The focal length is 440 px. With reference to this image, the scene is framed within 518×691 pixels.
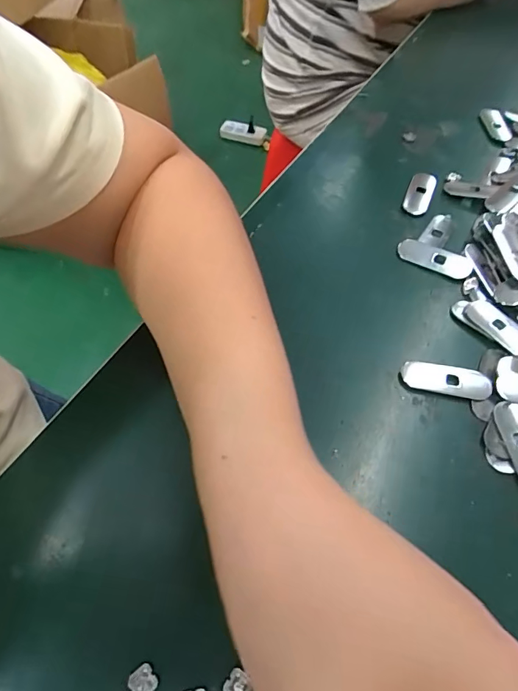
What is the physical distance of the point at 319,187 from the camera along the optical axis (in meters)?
0.361

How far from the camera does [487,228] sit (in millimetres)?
311

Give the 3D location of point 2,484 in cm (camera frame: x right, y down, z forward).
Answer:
(-13.6, 7.4, 23.2)

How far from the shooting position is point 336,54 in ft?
2.287

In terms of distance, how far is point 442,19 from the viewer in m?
0.548

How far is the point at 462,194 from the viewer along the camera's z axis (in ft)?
1.143

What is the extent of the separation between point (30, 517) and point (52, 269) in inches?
42.51

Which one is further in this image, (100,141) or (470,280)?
(470,280)

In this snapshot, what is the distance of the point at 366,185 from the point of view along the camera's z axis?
14.00 inches

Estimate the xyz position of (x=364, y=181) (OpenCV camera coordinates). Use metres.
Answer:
(0.087, -0.134, 0.358)

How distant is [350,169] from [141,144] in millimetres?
189

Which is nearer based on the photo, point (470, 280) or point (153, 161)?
point (153, 161)

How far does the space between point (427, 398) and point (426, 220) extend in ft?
0.496

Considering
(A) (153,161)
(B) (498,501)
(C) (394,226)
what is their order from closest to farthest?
(B) (498,501) < (A) (153,161) < (C) (394,226)

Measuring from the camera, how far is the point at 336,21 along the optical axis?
65.9 cm

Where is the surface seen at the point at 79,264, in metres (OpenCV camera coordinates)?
(-0.501, -0.227, 1.221)

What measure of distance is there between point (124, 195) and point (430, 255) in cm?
20.8

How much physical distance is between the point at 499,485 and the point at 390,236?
0.607ft

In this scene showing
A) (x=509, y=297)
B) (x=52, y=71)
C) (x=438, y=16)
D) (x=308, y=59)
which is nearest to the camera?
(x=52, y=71)

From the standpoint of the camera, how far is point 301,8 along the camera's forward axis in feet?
2.215

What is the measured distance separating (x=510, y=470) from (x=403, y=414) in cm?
6.0

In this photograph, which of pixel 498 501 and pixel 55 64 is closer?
pixel 55 64

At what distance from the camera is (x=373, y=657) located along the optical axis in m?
0.097
